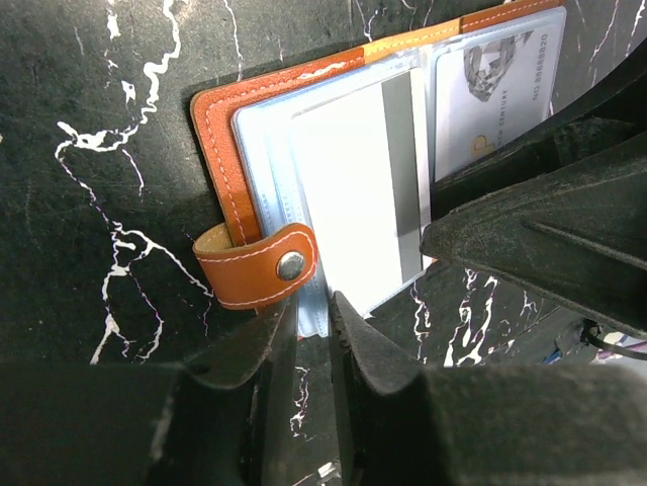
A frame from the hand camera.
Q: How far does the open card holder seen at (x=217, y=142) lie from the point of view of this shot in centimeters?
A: about 11.2 centimetres
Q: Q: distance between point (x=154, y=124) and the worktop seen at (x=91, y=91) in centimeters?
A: about 1.6 centimetres
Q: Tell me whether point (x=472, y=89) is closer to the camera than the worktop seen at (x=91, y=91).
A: no
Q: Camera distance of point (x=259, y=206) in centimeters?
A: about 12.3 centimetres
